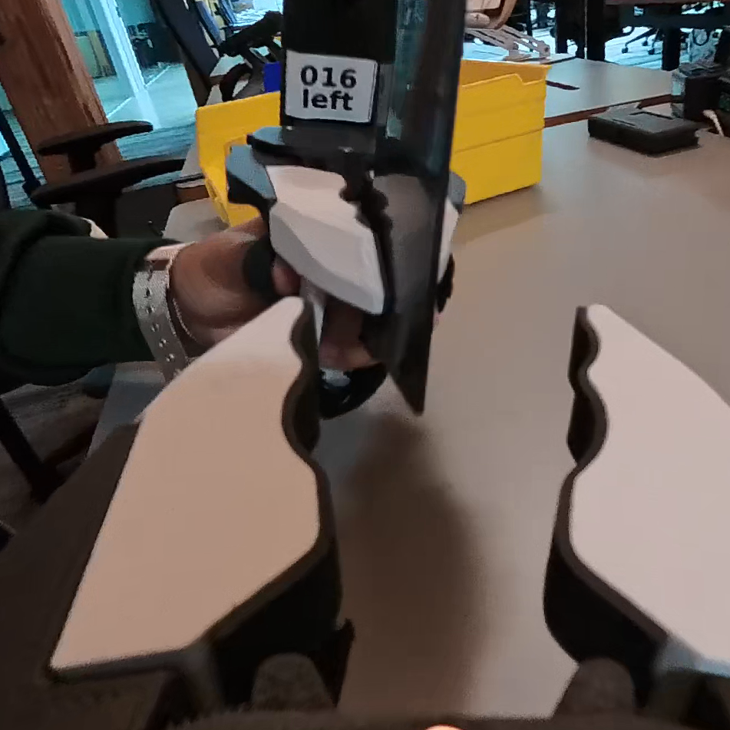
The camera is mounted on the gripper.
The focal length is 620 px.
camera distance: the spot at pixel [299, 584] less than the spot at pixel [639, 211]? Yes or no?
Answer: yes
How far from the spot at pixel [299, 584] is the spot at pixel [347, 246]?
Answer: 0.119 m
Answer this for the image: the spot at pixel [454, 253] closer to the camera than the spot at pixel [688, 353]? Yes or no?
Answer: no
